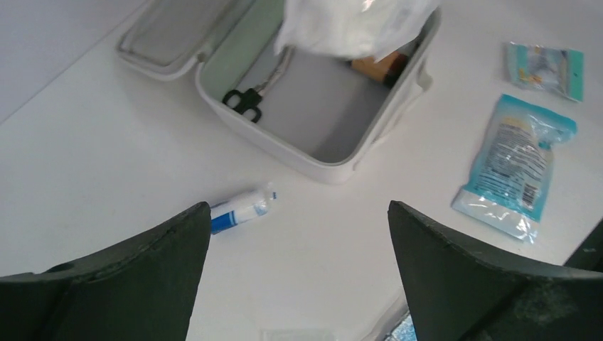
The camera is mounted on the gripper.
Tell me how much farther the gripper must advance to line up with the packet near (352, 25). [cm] 11.9
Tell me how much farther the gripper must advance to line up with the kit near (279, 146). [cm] 15.9
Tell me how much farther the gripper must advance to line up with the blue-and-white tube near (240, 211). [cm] 12.2
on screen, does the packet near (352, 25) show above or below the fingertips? above
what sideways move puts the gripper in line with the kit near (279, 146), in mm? left: 25
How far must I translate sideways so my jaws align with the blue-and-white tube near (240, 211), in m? left: 0.075
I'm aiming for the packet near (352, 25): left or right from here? right
